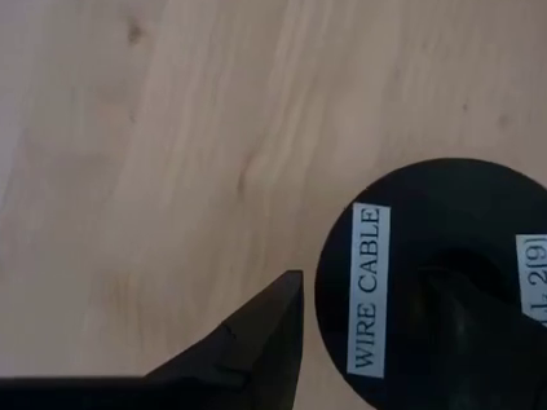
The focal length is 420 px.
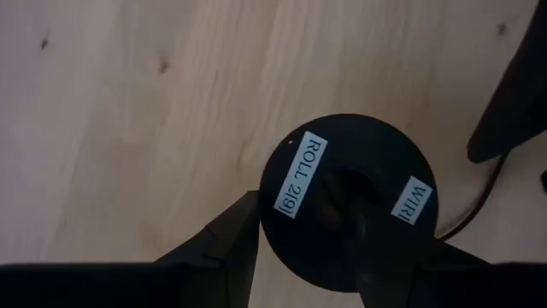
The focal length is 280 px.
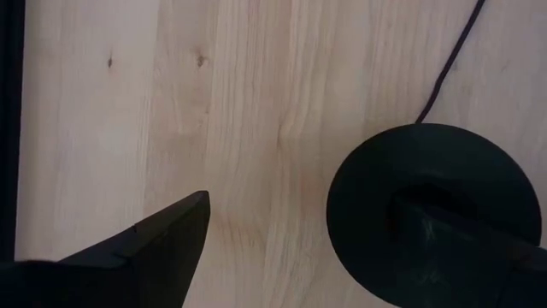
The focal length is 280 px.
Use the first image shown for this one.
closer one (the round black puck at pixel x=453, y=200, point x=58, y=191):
round black puck at pixel x=453, y=200
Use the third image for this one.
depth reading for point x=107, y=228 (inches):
7.7
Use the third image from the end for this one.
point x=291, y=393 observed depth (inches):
3.6
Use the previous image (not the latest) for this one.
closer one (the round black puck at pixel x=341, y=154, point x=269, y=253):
round black puck at pixel x=341, y=154
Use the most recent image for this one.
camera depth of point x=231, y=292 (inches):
6.6
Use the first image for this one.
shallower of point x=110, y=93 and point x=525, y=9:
point x=525, y=9
